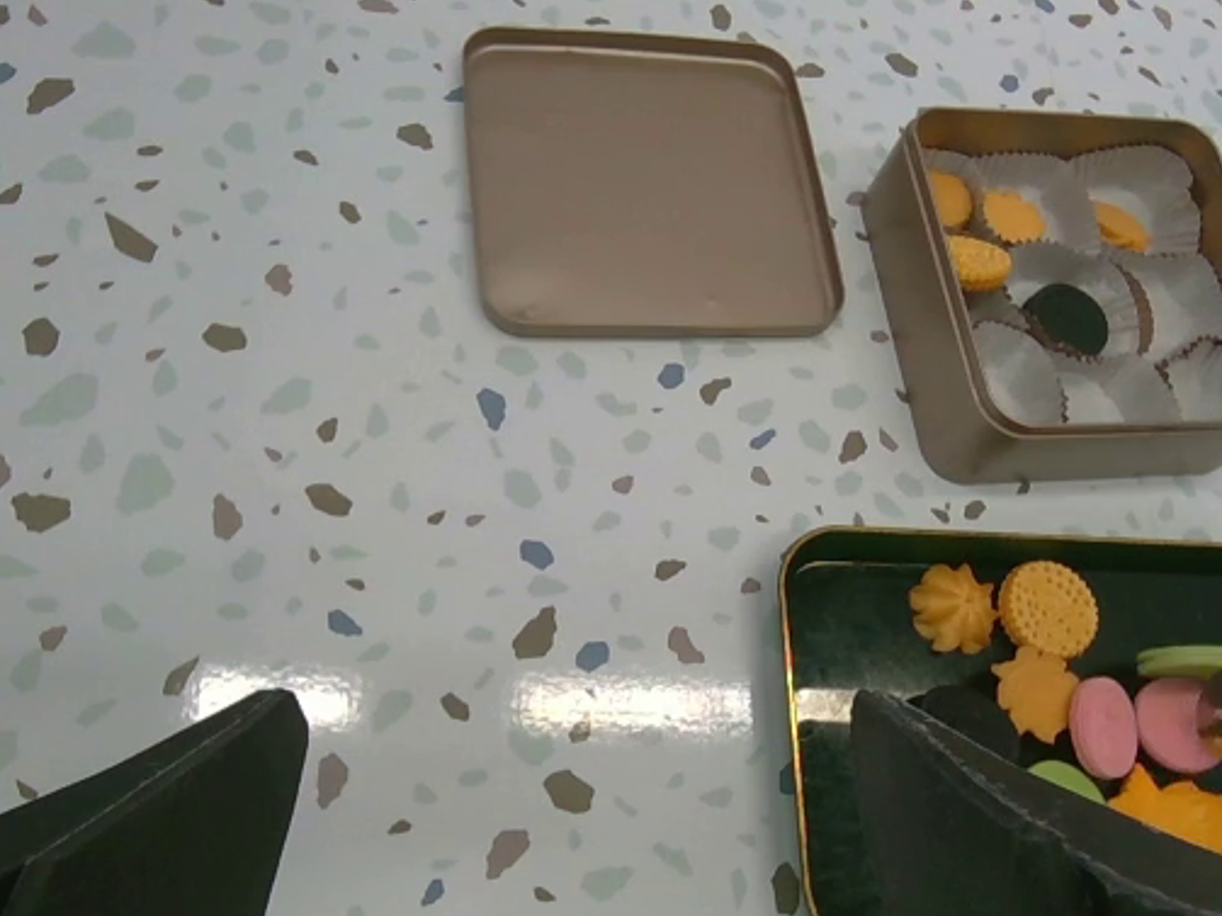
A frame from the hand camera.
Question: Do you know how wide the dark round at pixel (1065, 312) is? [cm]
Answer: About 4.4 cm.

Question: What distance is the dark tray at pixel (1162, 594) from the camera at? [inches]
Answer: About 18.4 in.

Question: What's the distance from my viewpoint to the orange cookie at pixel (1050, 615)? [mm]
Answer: About 436 mm.

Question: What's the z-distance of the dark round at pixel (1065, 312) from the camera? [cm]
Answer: About 50.1 cm.

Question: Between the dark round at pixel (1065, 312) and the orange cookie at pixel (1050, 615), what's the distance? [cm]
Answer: About 17.5 cm.

